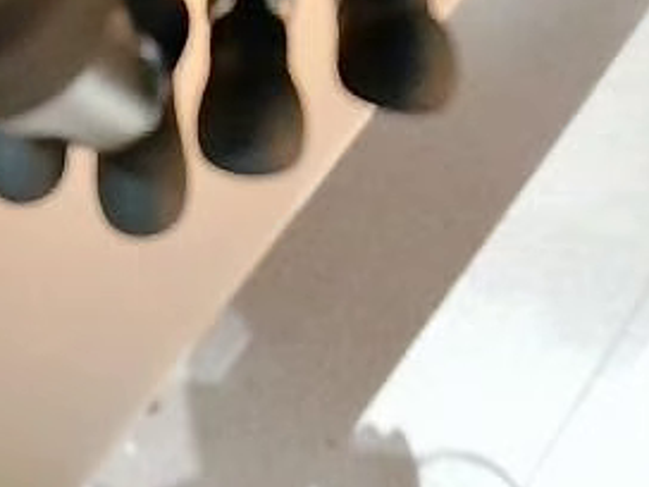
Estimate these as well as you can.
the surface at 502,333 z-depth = 29.1 inches
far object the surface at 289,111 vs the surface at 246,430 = The surface at 246,430
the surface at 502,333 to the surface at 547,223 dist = 4.7 inches
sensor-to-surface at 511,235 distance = 30.6 inches
